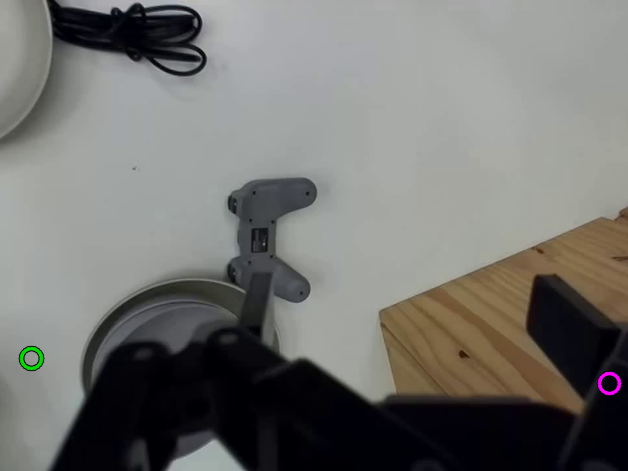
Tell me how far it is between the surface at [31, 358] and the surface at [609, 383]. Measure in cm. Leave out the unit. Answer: 58.9
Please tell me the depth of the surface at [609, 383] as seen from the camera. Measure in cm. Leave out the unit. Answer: 9.3
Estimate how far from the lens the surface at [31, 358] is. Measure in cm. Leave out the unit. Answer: 53.6
